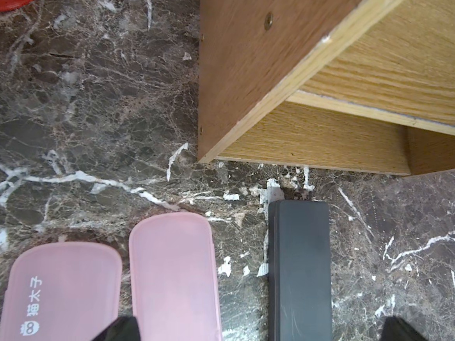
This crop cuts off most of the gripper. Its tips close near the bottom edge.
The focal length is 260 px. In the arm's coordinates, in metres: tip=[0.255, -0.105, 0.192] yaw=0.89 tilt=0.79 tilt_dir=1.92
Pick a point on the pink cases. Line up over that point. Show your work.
Pink cases: at (176, 293)
Going straight down, the gripper lands at: (177, 273)
Gap right in the image ≈ 0.000 m
Gap up in the image ≈ -0.016 m
Image right, in the arm's axes = (cos(yaw), sin(yaw)) = (cos(0.89), sin(0.89)) = (0.629, 0.777)
Image up, in the arm's axes = (-sin(yaw), cos(yaw)) = (-0.777, 0.629)
Move = gap right × image right + gap up × image up = 0.000 × (0.629, 0.777) + (-0.016) × (-0.777, 0.629) = (0.012, -0.010) m
New position = tip + move = (0.255, -0.105) + (0.012, -0.010) = (0.267, -0.115) m
Distance to move = √(0.012² + (-0.010)²) = 0.016 m
Lined up to begin with (within 0.02 m)? 0.016 < 0.02, so yes
